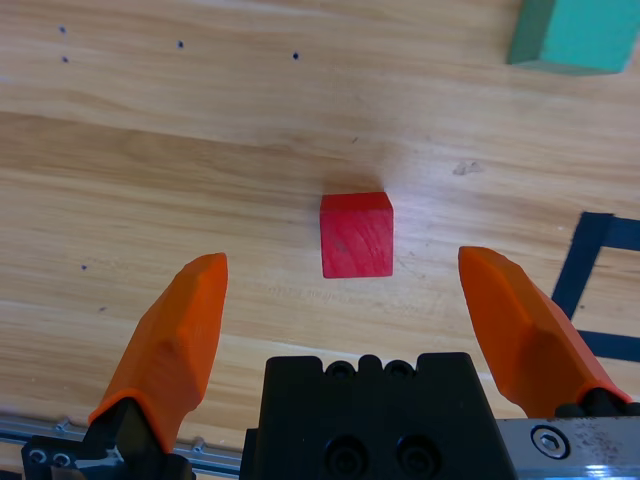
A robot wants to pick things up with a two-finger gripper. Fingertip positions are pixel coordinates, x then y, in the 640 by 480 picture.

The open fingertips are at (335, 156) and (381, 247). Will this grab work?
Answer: No

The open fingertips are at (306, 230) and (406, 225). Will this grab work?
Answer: Yes

